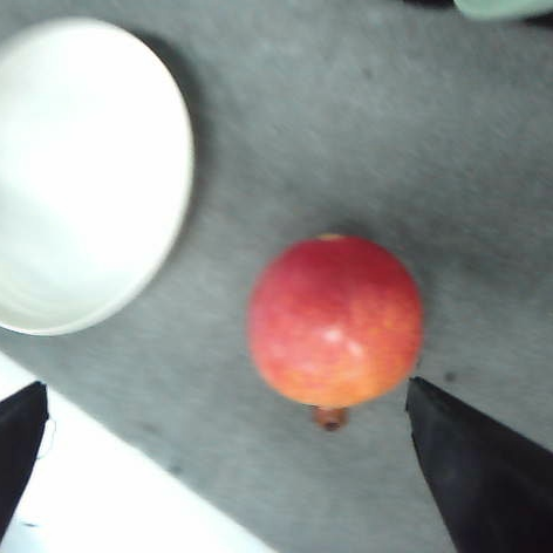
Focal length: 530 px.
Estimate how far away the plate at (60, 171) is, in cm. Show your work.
Physical span ≈ 20.2 cm
Opposite edges: (4, 327), (116, 27)
Apparent span = √((116 − 4)² + (327 − 27)²) = 320 px
Distance = focal length × physical span ÷ apparent span = 530 × 20.2 ÷ 320 = 33.5 cm
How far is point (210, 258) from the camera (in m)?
0.319
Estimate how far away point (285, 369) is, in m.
0.227
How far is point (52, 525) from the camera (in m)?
0.344
